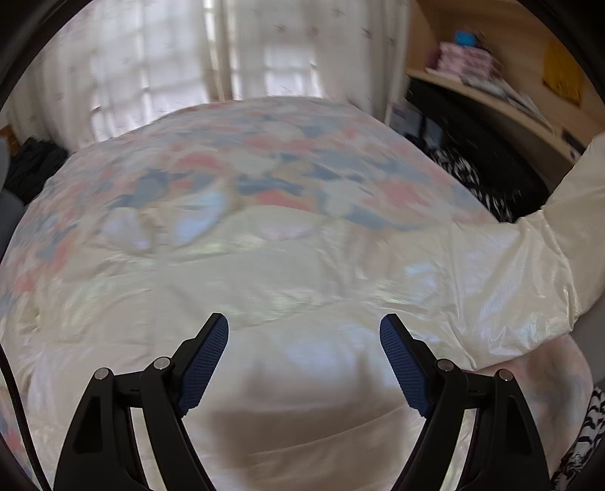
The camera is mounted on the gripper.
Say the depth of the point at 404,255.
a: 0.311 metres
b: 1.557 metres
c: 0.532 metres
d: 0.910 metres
a
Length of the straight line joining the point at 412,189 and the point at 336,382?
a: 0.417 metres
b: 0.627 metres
a
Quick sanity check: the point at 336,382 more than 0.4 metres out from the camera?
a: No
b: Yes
a
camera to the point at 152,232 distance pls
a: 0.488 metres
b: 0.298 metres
b
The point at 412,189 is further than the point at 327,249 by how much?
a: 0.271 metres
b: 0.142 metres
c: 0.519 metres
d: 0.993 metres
b
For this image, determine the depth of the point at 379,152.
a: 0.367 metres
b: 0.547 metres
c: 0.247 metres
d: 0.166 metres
b
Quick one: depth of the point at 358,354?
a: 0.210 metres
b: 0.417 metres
a
